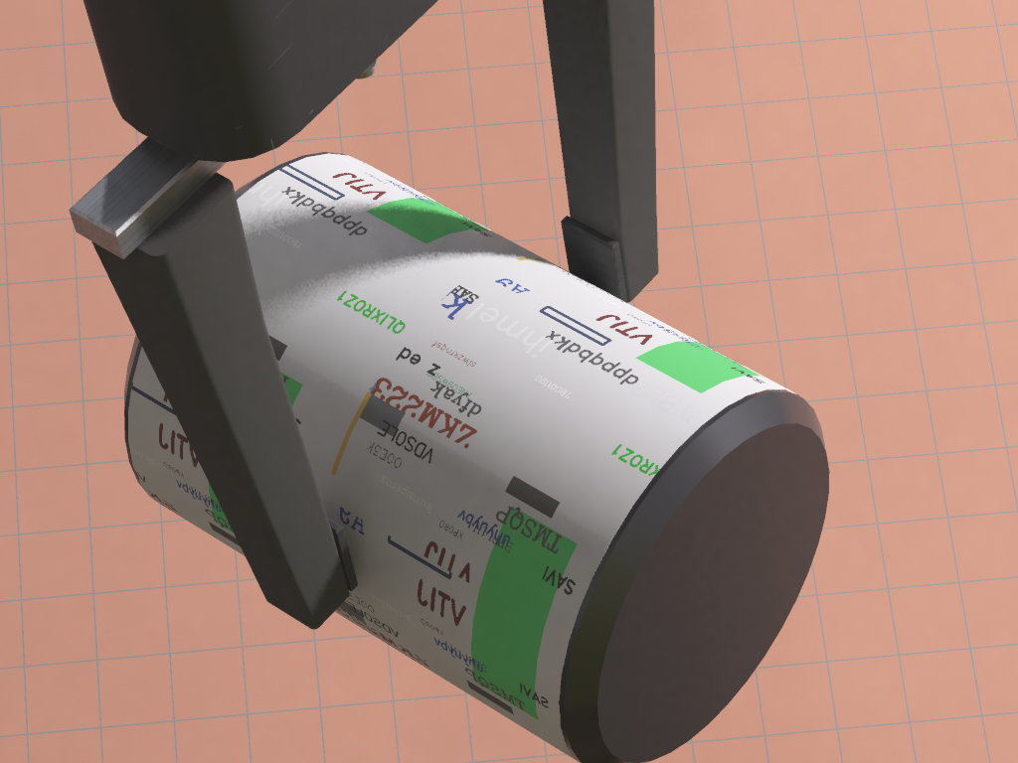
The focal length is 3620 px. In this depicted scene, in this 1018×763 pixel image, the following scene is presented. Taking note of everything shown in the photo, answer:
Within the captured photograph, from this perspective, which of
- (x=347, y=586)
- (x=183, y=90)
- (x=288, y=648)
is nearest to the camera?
(x=183, y=90)

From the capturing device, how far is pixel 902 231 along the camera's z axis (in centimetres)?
100.4

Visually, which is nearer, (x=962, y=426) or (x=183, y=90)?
(x=183, y=90)

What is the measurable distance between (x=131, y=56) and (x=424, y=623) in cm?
14.0

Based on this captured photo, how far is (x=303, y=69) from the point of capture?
52.3 centimetres

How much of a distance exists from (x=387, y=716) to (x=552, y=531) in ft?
1.14

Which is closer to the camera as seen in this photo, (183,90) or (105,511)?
(183,90)

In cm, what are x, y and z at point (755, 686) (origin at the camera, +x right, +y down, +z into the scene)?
(6.4, 7.9, 94.2)

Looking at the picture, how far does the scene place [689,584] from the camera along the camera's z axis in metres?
0.61

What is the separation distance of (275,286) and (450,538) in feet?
0.19

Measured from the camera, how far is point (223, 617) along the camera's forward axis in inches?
37.39

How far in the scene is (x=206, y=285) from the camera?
543 millimetres

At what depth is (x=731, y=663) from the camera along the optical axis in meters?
0.64

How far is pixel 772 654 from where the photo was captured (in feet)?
3.10

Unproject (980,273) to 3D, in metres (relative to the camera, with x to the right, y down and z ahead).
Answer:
(0.130, -0.030, 0.998)

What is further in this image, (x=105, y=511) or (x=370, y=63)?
(x=105, y=511)

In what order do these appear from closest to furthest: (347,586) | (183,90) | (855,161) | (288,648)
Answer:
1. (183,90)
2. (347,586)
3. (288,648)
4. (855,161)

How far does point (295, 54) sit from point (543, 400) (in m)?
0.11

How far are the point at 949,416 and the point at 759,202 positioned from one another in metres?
0.08

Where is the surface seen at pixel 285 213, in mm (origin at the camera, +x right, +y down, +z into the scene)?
(-40, -30, 643)

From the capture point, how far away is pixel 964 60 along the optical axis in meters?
1.03

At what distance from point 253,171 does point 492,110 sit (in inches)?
2.75

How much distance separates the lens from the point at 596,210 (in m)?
0.64
